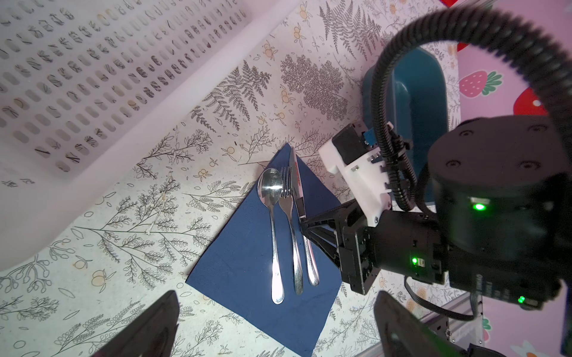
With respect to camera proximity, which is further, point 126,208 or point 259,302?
point 259,302

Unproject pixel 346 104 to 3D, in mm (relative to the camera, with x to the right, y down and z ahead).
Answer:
(116, -131, 338)

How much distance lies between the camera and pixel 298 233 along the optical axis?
11.04 inches

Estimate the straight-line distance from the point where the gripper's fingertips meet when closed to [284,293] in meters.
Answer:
0.192

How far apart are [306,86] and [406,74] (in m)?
0.220

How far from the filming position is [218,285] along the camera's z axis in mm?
228

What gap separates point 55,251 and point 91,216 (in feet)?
0.117

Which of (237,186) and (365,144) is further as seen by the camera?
(237,186)

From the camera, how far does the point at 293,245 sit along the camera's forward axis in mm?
277

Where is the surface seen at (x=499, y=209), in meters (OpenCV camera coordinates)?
(0.107, 0.010, 0.096)

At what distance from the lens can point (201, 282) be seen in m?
0.220

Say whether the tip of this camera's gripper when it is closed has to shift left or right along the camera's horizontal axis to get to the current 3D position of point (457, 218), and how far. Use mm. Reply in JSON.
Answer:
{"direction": "right", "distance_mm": 104}

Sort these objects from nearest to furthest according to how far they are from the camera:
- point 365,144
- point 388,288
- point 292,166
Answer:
1. point 365,144
2. point 292,166
3. point 388,288

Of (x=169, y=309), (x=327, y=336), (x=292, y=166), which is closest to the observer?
(x=169, y=309)

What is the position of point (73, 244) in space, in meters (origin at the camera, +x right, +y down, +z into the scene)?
(-0.179, 0.046, 0.175)

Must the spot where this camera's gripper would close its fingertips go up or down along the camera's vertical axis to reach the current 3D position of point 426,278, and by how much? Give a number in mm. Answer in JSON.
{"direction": "down", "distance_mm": 21}

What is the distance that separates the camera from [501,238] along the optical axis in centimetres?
10.5

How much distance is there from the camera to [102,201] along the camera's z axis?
7.31 inches

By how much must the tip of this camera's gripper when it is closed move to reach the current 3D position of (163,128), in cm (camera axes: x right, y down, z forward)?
(-6.7, -8.4, 2.5)

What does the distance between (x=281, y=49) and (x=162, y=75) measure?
16.3 centimetres

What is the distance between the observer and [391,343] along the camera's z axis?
0.081 metres

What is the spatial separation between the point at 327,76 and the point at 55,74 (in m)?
0.317

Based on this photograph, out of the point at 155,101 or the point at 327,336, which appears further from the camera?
the point at 327,336

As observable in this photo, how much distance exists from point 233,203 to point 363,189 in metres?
0.146

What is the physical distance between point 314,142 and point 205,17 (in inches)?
7.77

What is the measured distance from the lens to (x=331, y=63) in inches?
12.84

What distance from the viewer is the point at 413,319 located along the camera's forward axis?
0.234 feet
